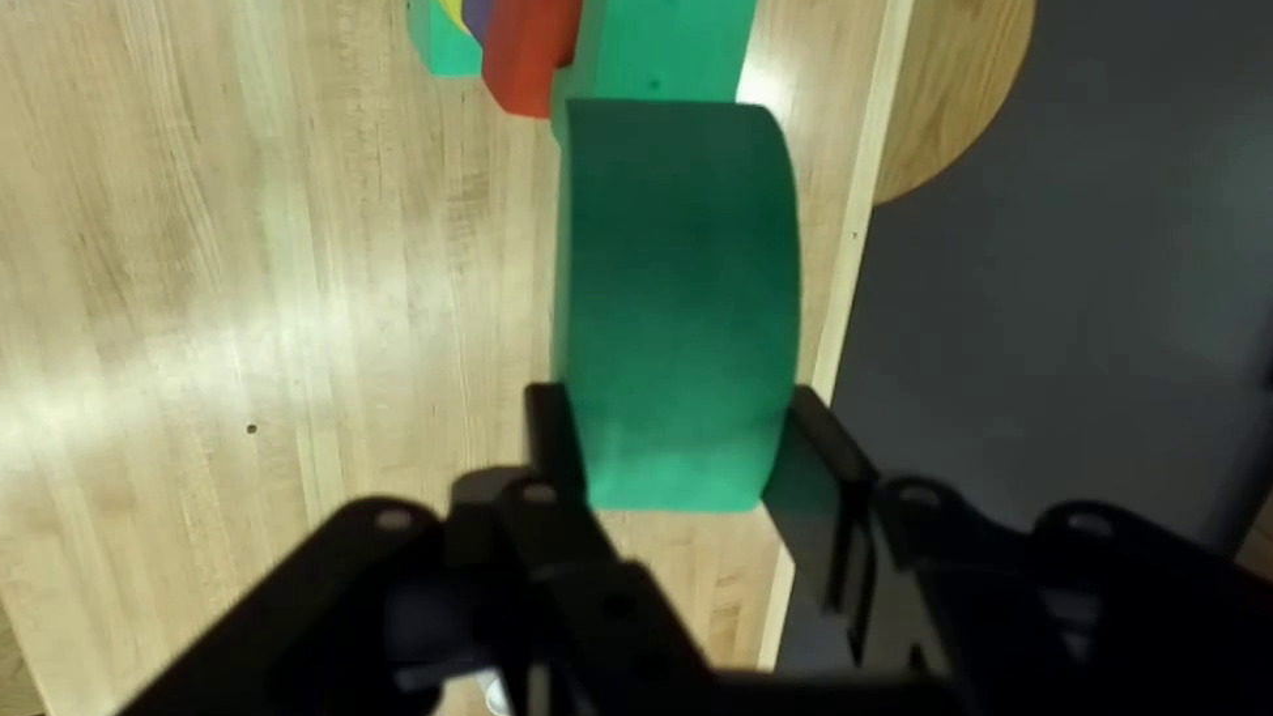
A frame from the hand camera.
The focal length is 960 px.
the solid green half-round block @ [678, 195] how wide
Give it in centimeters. 4.0cm
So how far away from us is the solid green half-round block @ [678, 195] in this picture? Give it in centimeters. 16.2cm
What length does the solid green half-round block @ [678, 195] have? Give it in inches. 2.9in
